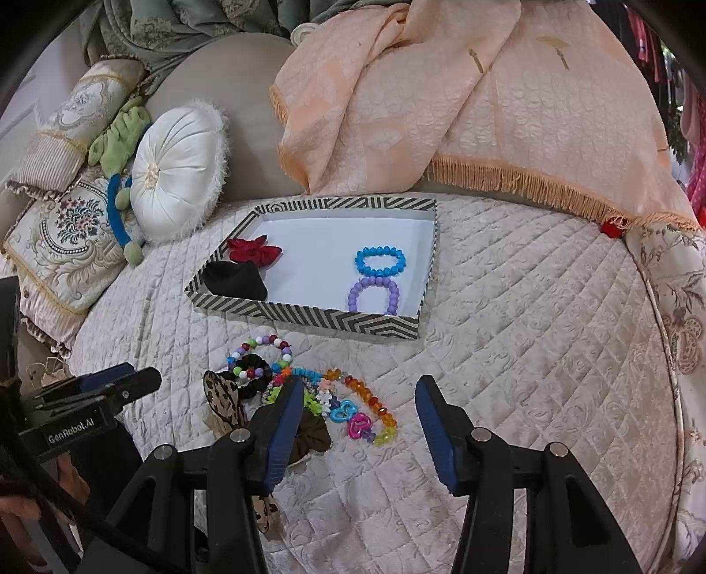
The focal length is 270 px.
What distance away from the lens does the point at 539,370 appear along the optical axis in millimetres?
214

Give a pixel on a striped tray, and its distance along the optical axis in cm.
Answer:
(309, 316), 28.3 cm

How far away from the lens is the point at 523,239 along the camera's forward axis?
1.094ft

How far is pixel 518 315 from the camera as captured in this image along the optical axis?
260mm

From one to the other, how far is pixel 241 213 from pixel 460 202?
1.547 ft

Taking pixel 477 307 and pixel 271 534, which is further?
pixel 477 307

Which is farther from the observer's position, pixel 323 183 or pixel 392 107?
pixel 323 183

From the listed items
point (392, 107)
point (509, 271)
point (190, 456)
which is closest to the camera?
point (190, 456)

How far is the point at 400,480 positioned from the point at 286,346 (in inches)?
6.97

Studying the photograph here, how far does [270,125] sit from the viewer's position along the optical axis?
49.1cm

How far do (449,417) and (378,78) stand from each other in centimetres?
52.6

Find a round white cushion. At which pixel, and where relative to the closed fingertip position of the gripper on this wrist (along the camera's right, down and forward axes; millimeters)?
[177,190], offset (-411, -319, 353)

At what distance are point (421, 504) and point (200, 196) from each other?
2.173 feet

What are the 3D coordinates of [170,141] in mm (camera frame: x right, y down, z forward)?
(-437, -407, 439)

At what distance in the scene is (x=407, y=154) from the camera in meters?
0.40

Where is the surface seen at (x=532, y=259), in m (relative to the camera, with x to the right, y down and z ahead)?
(0.240, -0.073, 0.307)

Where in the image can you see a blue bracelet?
[380, 262]

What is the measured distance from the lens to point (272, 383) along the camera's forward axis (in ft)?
0.82

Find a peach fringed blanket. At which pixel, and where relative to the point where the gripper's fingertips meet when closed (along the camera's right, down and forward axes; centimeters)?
(463, 102), offset (17.0, -36.9, 17.9)

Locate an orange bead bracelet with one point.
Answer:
[371,398]

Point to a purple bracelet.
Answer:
(374, 294)

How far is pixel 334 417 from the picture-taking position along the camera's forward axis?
22.1cm

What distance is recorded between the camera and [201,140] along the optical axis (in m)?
0.45
